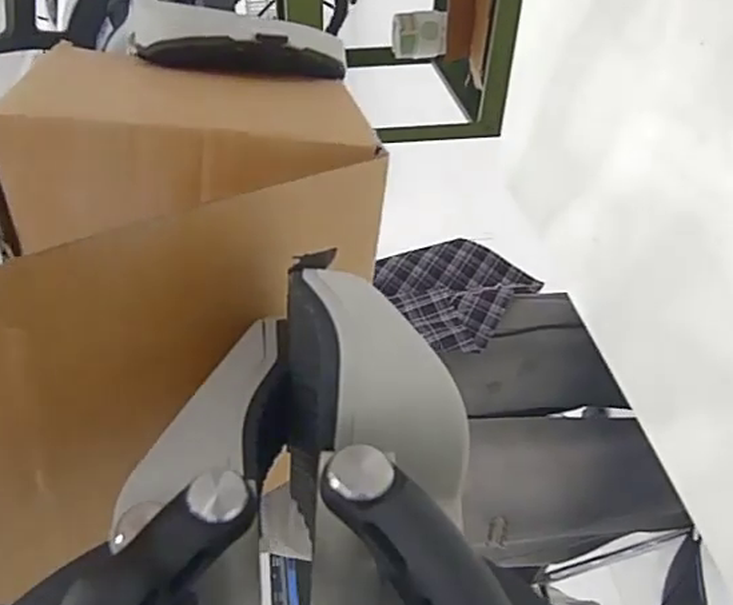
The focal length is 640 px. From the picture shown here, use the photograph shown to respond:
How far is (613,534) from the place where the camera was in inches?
35.43

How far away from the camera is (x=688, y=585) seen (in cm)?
79.5

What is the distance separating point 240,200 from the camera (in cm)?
11.5

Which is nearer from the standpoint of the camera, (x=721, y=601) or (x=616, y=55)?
(x=616, y=55)

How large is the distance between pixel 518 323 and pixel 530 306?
3.9 centimetres

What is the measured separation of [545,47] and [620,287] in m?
0.209

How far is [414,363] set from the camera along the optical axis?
100mm

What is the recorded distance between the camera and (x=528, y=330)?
819 mm

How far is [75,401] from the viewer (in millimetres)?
106

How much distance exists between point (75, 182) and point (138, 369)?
0.043m

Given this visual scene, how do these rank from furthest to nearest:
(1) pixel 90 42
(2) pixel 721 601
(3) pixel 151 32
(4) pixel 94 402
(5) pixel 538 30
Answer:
(2) pixel 721 601, (5) pixel 538 30, (1) pixel 90 42, (3) pixel 151 32, (4) pixel 94 402

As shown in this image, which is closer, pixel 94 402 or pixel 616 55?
pixel 94 402

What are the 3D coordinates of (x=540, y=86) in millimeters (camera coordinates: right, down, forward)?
(141, -182, 539)

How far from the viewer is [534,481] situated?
77.7cm

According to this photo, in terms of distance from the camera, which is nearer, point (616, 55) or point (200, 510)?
point (200, 510)

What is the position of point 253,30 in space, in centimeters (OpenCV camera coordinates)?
(-3.2, -7.4, 16.9)

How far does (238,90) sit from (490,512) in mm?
714

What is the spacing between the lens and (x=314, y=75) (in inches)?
6.81

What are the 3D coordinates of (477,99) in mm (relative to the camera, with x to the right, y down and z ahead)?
(185, -359, 1126)

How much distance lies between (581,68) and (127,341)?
444mm

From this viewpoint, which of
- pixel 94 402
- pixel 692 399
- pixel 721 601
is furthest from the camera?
pixel 721 601

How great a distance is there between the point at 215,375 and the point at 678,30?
354 millimetres

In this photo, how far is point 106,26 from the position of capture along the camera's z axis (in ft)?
0.851
